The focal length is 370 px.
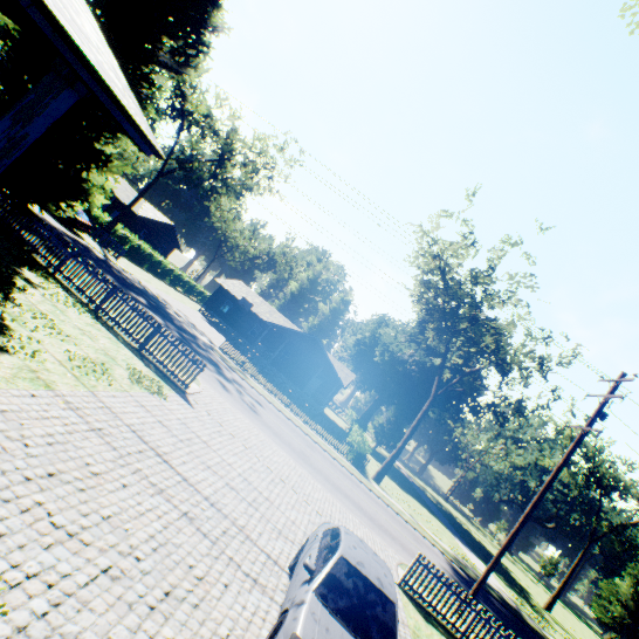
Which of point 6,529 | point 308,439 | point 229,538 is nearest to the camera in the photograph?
point 6,529

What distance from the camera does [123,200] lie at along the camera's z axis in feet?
145

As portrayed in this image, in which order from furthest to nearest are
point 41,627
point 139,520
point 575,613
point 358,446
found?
point 575,613, point 358,446, point 139,520, point 41,627

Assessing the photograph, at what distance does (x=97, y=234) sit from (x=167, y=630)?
35787mm

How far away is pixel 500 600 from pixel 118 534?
87.3 ft

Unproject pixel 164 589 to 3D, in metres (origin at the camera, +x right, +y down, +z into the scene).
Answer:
(-2.20, 3.86, 5.42)

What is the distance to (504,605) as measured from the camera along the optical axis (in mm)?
22545

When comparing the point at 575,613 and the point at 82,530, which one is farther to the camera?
the point at 575,613

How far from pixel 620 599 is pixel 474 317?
193ft

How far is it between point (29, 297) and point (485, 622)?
17663 millimetres

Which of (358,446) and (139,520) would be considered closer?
(139,520)

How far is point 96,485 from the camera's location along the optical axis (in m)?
6.37

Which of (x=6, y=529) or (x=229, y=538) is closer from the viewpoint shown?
(x=6, y=529)

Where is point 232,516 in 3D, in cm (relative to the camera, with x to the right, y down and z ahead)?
(-196, 452, 861)

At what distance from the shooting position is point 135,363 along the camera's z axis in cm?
1319

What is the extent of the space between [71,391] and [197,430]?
415 centimetres

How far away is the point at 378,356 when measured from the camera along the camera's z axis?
52.4 meters

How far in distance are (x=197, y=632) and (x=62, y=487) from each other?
2.87 meters

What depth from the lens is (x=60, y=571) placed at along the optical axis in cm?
458

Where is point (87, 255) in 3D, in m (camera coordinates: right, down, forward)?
(-14.94, -4.09, 25.09)

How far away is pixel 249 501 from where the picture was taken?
9.98 metres

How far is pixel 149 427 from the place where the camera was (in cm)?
960

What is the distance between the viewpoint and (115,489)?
6593 mm
